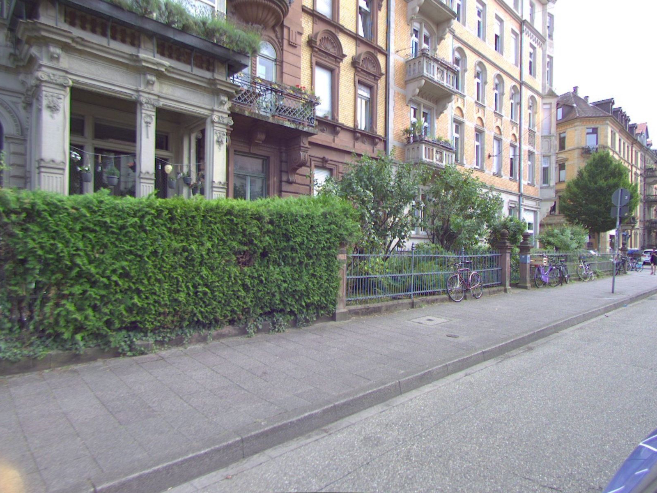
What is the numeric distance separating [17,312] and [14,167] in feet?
20.2

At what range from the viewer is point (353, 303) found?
8647mm

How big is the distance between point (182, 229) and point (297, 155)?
28.7 feet

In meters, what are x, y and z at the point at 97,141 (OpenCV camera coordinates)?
(-5.73, -2.51, 10.01)

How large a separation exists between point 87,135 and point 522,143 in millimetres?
26959

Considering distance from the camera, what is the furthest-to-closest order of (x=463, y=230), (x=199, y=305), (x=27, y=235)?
(x=463, y=230)
(x=199, y=305)
(x=27, y=235)

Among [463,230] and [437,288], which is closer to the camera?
[437,288]

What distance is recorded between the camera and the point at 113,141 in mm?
10317

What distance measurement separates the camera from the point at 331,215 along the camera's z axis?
7.20m

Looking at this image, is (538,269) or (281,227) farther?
(538,269)

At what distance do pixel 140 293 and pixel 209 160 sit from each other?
18.8ft

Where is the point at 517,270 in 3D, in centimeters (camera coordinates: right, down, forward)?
(692, 86, 1505)

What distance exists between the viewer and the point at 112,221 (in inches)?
189

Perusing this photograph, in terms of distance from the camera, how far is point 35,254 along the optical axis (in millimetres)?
4362

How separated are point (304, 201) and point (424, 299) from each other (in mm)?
3847

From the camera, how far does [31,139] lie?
29.3 ft

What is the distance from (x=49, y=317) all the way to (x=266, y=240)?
9.51 ft

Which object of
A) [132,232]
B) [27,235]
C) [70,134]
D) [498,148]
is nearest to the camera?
[27,235]

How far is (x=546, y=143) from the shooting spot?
30.7 metres

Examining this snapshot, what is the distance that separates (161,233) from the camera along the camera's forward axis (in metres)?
5.23

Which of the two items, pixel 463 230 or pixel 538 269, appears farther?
pixel 538 269

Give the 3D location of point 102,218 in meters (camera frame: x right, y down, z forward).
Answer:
(-2.64, -0.32, 4.73)

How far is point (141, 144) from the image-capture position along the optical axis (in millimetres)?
8943
